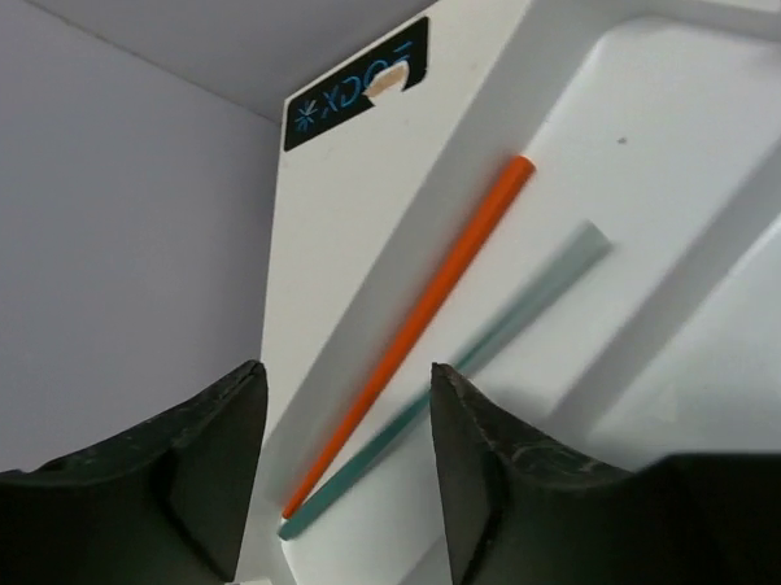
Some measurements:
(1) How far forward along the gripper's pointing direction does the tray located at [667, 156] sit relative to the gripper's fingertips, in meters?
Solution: about 0.045 m
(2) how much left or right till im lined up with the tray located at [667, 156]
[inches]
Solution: 3.6 in right
